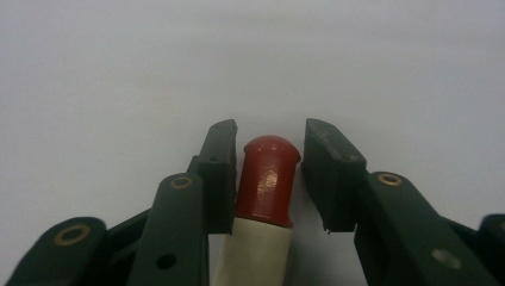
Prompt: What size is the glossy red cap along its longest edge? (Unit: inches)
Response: 1.1 in

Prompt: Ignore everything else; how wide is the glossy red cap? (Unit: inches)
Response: 0.7 in

